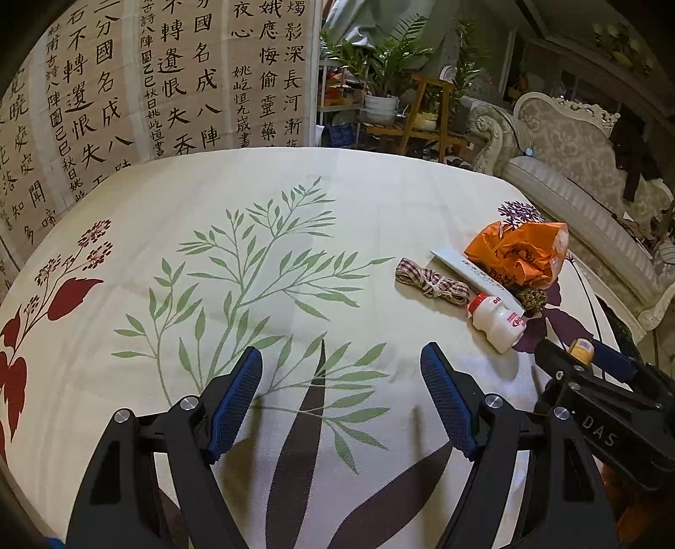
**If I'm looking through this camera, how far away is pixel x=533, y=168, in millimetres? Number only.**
1055

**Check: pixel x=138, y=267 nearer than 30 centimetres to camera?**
Yes

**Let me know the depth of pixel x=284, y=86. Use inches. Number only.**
27.3

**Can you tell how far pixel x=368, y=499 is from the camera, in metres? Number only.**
0.088

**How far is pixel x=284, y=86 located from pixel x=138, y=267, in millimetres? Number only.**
853

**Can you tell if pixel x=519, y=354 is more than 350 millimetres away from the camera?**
No

